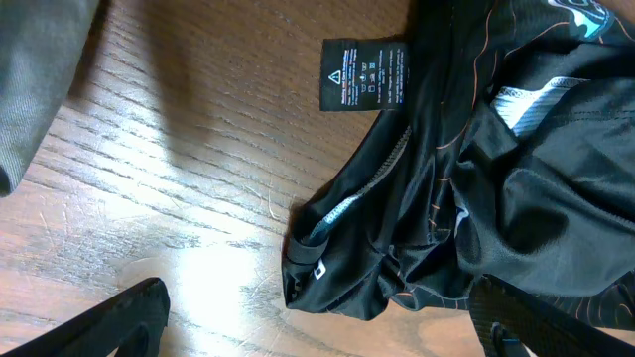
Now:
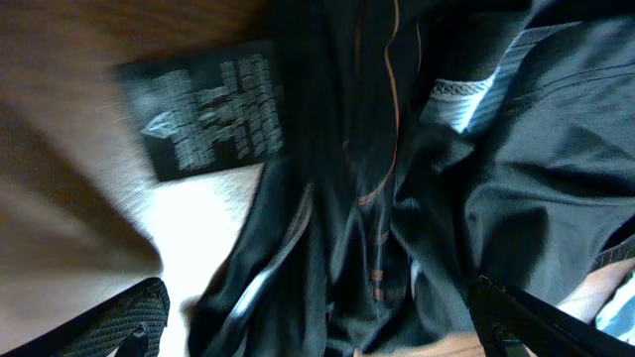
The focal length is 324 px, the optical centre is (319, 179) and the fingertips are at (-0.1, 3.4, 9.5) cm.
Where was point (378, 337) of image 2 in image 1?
[419, 270]
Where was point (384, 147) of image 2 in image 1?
[463, 114]
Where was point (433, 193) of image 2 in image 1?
[484, 164]
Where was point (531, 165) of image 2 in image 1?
[558, 172]
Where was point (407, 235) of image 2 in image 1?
[461, 188]
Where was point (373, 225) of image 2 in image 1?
[442, 169]
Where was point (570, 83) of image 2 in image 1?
[594, 117]
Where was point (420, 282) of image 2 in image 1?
[462, 226]
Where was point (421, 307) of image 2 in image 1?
[459, 248]
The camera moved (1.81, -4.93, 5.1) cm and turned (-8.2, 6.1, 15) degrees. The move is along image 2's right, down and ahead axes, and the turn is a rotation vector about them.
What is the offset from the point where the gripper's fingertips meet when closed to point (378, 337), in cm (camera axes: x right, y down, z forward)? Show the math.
In image 1: (419, 270)
Lens distortion: small
Corrected for the turn = (419, 270) rotated by (8.2, -6.1, -15) degrees = (394, 197)
Parallax in y = 197 - 337 = -140 px
Pixels from centre = 197 - 179 = 18 px
Depth = (focal length · move down - pixels from centre · move ahead) / parallax = (324 · (-4.93) - 18 · 5.1) / (-140) = (-1597.32 - 91.8) / (-140) = -1689.12 / (-140) = 12.1 cm
Right of the camera = (x - centre x) · depth / focal length = (378 - 319) · 12.1 / 324 = 2.2 cm
Down from the camera = (y - centre y) · depth / focal length = (337 - 179) · 12.1 / 324 = 5.9 cm
From the fingertips = (right, down, depth) - fingertips = (2.2, 5.9, 12.1) - (-0.1, 3.4, 9.5) = (2.3, 2.5, 2.6) cm
Is that point where the fingertips would close? no
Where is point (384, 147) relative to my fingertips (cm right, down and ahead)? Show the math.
In image 1: (463, 114)
Lens distortion: small
Corrected for the turn = (463, 114) rotated by (8.2, -6.1, -15) degrees = (402, 36)
Parallax in y = 36 - 147 = -111 px
Pixels from centre = 36 - 179 = -143 px
Depth = (focal length · move down - pixels from centre · move ahead) / parallax = (324 · (-4.93) - (-143) · 5.1) / (-111) = (-1597.32 - (-729.3)) / (-111) = -868.02 / (-111) = 7.8 cm
Right of the camera = (x - centre x) · depth / focal length = (384 - 319) · 7.8 / 324 = 1.6 cm
Down from the camera = (y - centre y) · depth / focal length = (147 - 179) · 7.8 / 324 = -0.8 cm
From the fingertips = (right, down, depth) - fingertips = (1.6, -0.8, 7.8) - (-0.1, 3.4, 9.5) = (1.7, -4.2, -1.7) cm
Is that point where the fingertips would close? no
